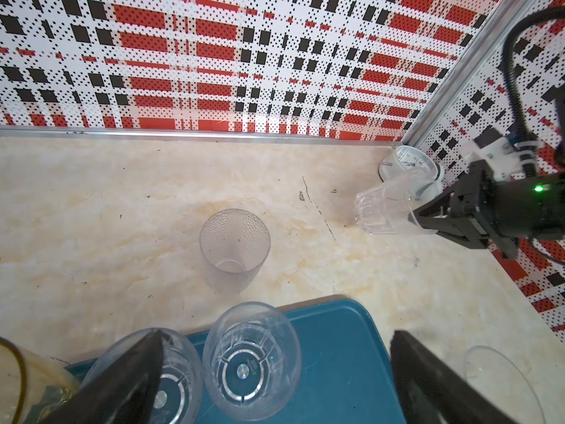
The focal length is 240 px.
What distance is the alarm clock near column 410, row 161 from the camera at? 54.8 centimeters.
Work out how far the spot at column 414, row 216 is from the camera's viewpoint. 31.5 centimeters.
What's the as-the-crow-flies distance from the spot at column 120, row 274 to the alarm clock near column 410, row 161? 58.5 centimeters.
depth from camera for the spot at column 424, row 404 7.9 centimeters.
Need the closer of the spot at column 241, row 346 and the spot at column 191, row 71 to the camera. The spot at column 241, row 346.
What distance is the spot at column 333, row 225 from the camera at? 43.9 centimeters.
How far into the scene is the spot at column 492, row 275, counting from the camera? 47.2 centimeters.
